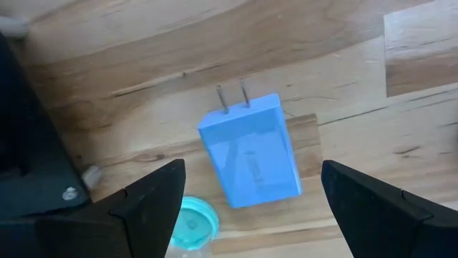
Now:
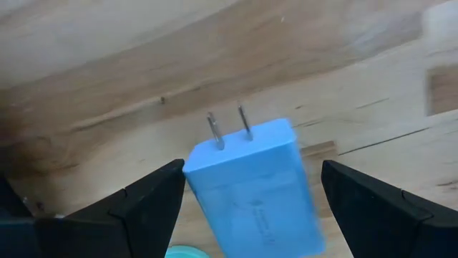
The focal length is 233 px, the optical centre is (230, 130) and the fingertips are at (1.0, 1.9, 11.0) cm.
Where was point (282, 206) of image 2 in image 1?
[269, 157]
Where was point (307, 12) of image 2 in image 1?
[298, 12]
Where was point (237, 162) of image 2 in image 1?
[238, 121]
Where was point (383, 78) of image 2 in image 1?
[353, 66]
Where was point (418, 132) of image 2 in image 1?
[380, 110]
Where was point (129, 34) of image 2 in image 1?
[161, 23]
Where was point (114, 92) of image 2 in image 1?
[146, 67]
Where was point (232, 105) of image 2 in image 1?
[237, 82]
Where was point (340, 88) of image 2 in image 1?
[320, 72]
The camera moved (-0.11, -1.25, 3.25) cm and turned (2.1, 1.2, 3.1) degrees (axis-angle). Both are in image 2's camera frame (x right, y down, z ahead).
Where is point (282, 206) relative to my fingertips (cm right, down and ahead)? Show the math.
Same point in image 1: (269, 157)
Lens distortion: small
With the camera's turn undone = (269, 157) rotated by (-2.1, -1.2, -3.1) degrees = (266, 164)
Shift in y = 164 − 206 = -42 px
Pixels from centre = 164 − 130 = 34 px
Depth = (focal length × move down − pixels from centre × move ahead) ÷ shift = (233 × (-1.25) − 34 × 3.25) ÷ (-42) = (-291.25 − 110.5) ÷ (-42) = -401.75 ÷ (-42) = 9.6 cm
Right of the camera = (x − centre x) × depth ÷ focal length = (282 − 230) × 9.6 ÷ 233 = 2.1 cm
Down from the camera = (y − centre y) × depth ÷ focal length = (206 − 130) × 9.6 ÷ 233 = 3.1 cm
Offset = (right, down, depth) − fingertips = (2.1, 3.1, 9.6) − (1.0, 1.9, 11.0) = (1.1, 1.2, -1.4) cm
Between the fingers? yes
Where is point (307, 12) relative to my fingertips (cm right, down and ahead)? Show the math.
Same point in image 1: (298, 12)
Lens distortion: small
With the camera's turn undone = (298, 12) rotated by (-2.1, -1.2, -3.1) degrees = (285, 20)
Shift in x = 285 − 307 = -22 px
Pixels from centre = 285 − 230 = 55 px
Depth = (focal length × move right − pixels from centre × move ahead) ÷ shift = (233 × (-0.11) − 55 × 3.25) ÷ (-22) = (-25.63 − 178.75) ÷ (-22) = -204.38 ÷ (-22) = 9.3 cm
Right of the camera = (x − centre x) × depth ÷ focal length = (307 − 230) × 9.3 ÷ 233 = 3.1 cm
Down from the camera = (y − centre y) × depth ÷ focal length = (12 − 130) × 9.3 ÷ 233 = -4.7 cm
Offset = (right, down, depth) − fingertips = (3.1, -4.7, 9.3) − (1.0, 1.9, 11.0) = (2.1, -6.6, -1.7) cm
Between the fingers? no
